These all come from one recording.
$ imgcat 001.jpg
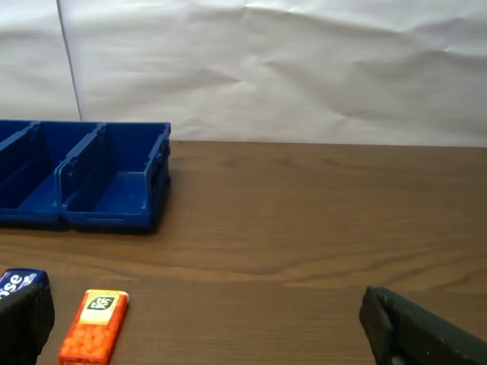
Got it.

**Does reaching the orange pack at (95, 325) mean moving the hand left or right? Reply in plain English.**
To grasp the orange pack at (95, 325), the jaws have to slide left.

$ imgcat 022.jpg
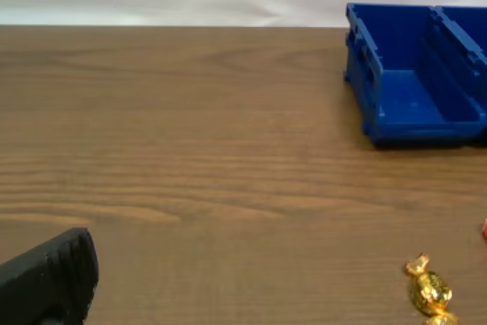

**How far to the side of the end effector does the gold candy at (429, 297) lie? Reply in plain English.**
In the left-right direction, the gold candy at (429, 297) is displaced from the claw by 7.7 centimeters right.

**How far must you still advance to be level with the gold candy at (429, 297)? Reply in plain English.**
The approach-axis offset between the TCP and the gold candy at (429, 297) is 11.8 centimeters.

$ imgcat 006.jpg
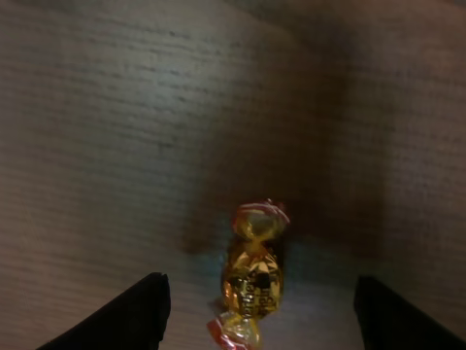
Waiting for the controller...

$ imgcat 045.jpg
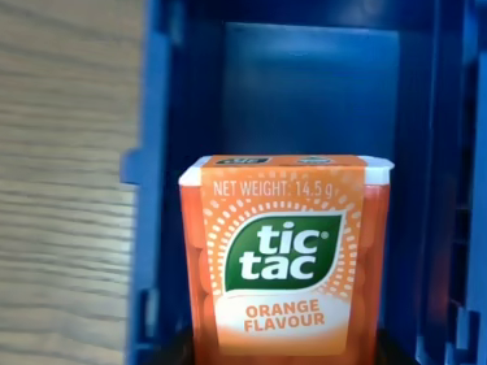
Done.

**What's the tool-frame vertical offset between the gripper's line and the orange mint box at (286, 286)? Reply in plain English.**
In the wrist camera image, the vertical offset of the orange mint box at (286, 286) from the gripper's pointing line is 2.4 centimeters up.

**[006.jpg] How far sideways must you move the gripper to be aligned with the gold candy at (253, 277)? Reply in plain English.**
The sideways correction needed to align the end effector with the gold candy at (253, 277) is 0.5 centimeters left.

